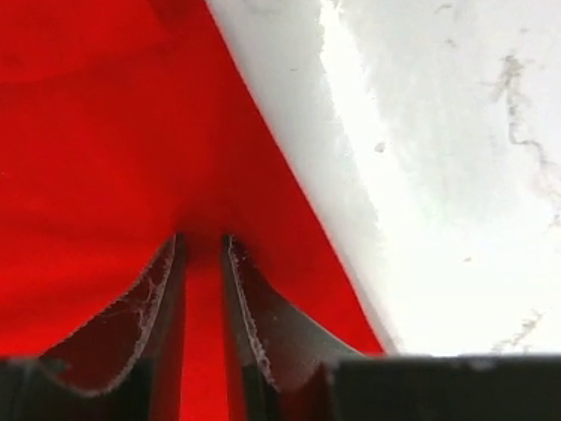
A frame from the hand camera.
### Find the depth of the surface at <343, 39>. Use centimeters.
13.2

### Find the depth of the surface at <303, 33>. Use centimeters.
13.1

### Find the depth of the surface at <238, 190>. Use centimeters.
14.6

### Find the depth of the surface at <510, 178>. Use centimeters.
15.0

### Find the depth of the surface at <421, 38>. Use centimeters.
13.3

